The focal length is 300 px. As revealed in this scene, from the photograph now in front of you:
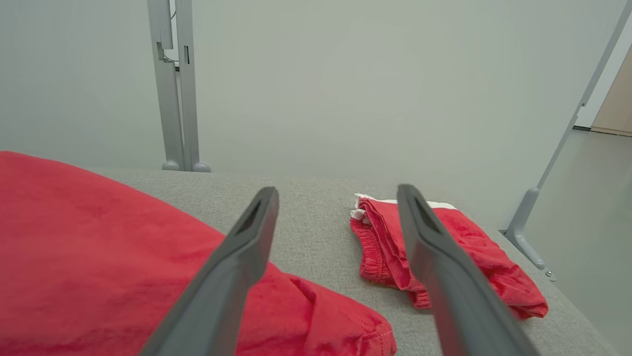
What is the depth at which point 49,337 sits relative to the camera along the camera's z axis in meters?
0.178

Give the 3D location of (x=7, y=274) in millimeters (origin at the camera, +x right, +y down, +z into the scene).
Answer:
(-208, 65, 196)

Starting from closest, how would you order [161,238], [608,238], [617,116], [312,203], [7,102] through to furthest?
[161,238], [312,203], [7,102], [608,238], [617,116]

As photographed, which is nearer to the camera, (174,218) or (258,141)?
(174,218)

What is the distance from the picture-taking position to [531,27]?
651 millimetres

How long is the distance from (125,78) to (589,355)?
2.744 ft

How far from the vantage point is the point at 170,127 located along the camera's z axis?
0.686 m

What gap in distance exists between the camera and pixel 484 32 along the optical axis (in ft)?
2.129

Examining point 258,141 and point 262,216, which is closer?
point 262,216

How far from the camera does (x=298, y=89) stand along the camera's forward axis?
0.673 meters

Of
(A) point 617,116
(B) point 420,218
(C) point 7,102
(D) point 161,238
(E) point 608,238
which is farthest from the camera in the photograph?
(A) point 617,116

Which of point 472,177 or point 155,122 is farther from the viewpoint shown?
point 472,177

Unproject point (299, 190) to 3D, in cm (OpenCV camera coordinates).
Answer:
(-2.3, 1.8, 42.0)

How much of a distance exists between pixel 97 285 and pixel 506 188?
0.981m

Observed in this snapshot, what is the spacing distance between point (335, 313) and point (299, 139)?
0.554m

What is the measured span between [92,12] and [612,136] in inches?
171.91

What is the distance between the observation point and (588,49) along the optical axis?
0.688m

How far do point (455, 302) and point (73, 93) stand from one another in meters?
0.813

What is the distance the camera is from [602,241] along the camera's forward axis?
1.382 meters

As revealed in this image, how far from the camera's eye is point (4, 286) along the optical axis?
0.620 ft

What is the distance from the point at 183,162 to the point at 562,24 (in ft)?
3.166

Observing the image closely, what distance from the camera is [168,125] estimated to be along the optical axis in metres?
0.684

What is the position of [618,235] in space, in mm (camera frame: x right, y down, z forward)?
(1571, 301, 1443)
